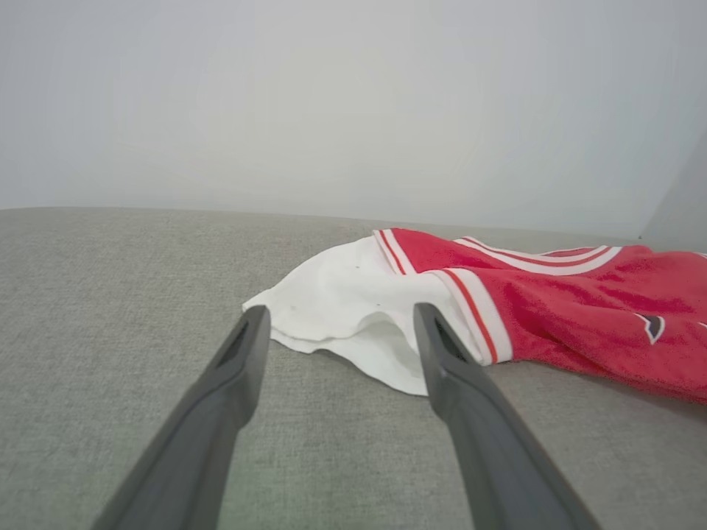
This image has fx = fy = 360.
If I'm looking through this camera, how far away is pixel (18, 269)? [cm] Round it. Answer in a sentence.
The depth is 25 cm.
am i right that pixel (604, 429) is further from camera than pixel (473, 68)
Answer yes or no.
No
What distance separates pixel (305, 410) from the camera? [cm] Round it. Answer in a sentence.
Pixel (305, 410) sits about 18 cm away.
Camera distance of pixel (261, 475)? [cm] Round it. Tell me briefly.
Maybe 15 cm.
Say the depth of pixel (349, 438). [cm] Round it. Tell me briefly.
Maybe 17 cm.
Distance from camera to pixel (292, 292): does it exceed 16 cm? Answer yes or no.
Yes
